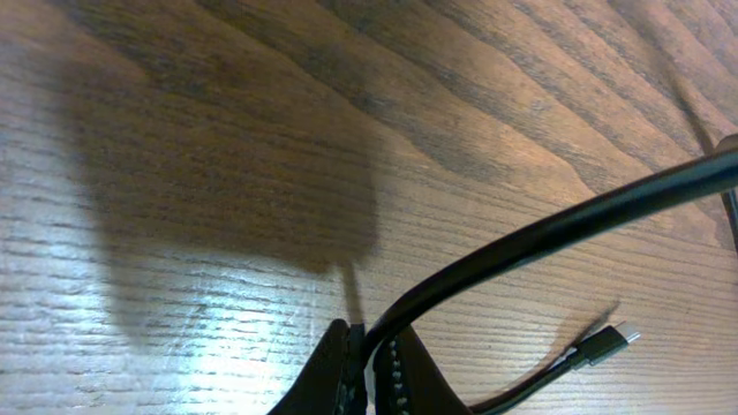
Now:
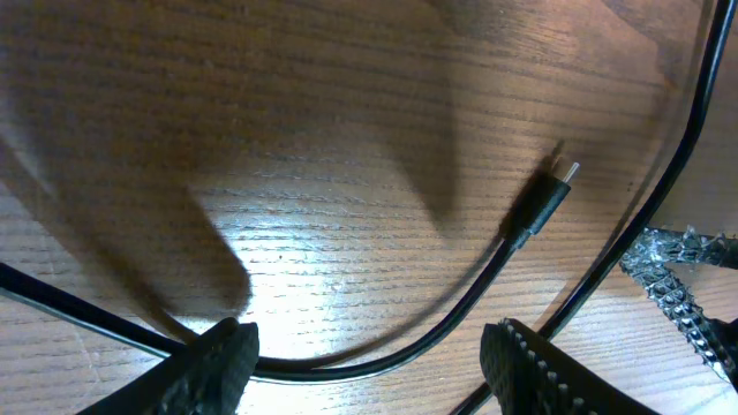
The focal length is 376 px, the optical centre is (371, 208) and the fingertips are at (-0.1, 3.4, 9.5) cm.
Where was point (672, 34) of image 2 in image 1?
[724, 216]
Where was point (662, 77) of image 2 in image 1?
[717, 241]
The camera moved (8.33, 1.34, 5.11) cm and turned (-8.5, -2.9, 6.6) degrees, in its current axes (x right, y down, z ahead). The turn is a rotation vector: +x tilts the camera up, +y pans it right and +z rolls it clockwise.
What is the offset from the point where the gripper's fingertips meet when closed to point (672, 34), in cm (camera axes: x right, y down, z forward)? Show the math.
In image 1: (724, 216)
Lens distortion: small
Without the rotation = (724, 216) rotated by (8.5, 2.9, -6.6) degrees = (763, 114)
Parallax in x = 763 - 672 = 91 px
Pixels from centre = 763 - 371 = 392 px
Depth = (focal length · move right - pixels from centre · move ahead) / parallax = (376 · 8.33 - 392 · 5.11) / 91 = (3132.08 - 2003.12) / 91 = 1128.96 / 91 = 12.4 cm
Right of the camera ≈ 10.1 cm
Down from the camera ≈ -5.8 cm
From the fingertips = (right, down, depth) - fingertips = (10.1, -5.8, 12.4) - (-0.1, 3.4, 9.5) = (10.2, -9.2, 2.9) cm
Between the fingers? no
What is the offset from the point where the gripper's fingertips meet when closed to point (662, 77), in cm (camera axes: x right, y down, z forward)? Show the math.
In image 1: (717, 241)
Lens distortion: small
Without the rotation = (717, 241) rotated by (8.5, 2.9, -6.6) degrees = (754, 142)
Parallax in x = 754 - 662 = 92 px
Pixels from centre = 754 - 371 = 383 px
Depth = (focal length · move right - pixels from centre · move ahead) / parallax = (376 · 8.33 - 383 · 5.11) / 92 = (3132.08 - 1957.13) / 92 = 1174.95 / 92 = 12.8 cm
Right of the camera ≈ 10.1 cm
Down from the camera ≈ -4.5 cm
From the fingertips = (right, down, depth) - fingertips = (10.1, -4.5, 12.8) - (-0.1, 3.4, 9.5) = (10.2, -7.9, 3.3) cm
Between the fingers? no
